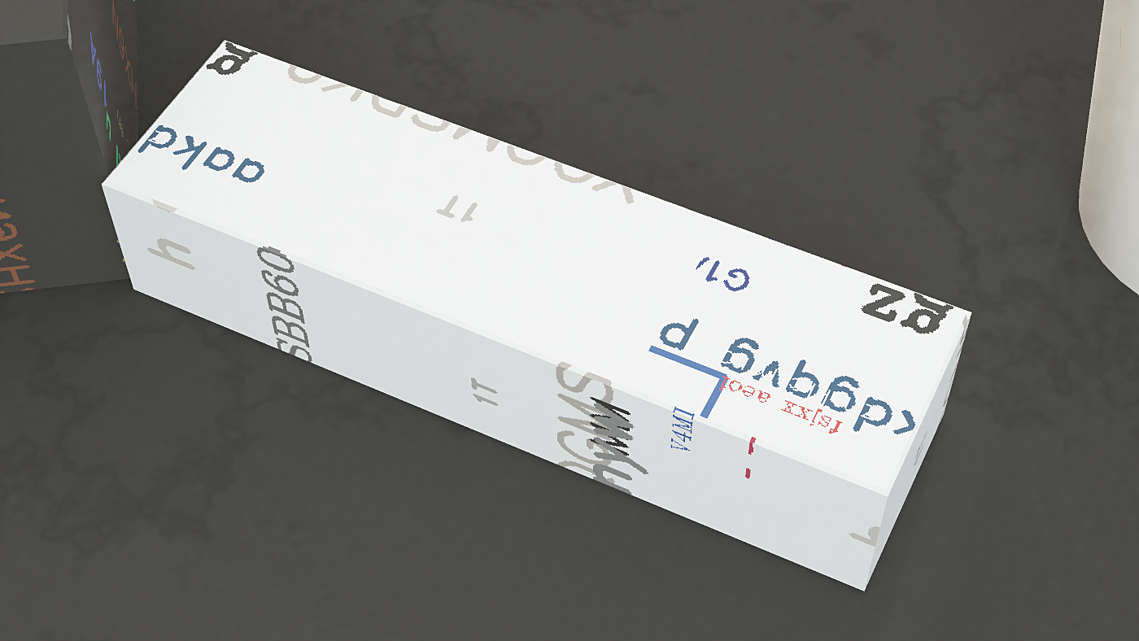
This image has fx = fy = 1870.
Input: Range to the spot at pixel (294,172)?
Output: Looks like 0.394 m.
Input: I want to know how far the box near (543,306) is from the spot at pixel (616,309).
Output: ~0.015 m
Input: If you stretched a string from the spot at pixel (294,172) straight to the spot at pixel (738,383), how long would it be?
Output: roughly 0.106 m
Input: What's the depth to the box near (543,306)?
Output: Roughly 0.373 m from the viewpoint.
